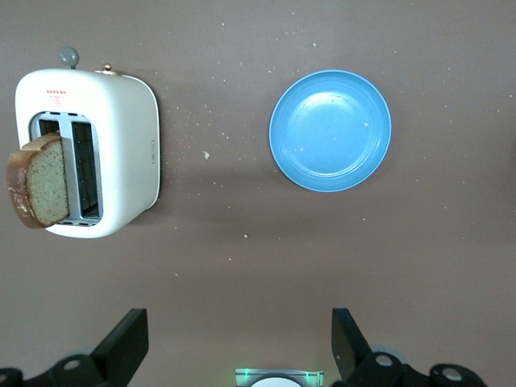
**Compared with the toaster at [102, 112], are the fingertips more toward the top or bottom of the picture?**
bottom

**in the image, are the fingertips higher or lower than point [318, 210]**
lower

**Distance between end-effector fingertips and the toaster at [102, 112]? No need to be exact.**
roughly 33 centimetres

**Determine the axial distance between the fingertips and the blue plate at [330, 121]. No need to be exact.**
roughly 37 centimetres

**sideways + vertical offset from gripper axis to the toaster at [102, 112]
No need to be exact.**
left by 18 centimetres, then up by 15 centimetres

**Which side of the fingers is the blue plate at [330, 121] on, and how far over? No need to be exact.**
right by 13 centimetres

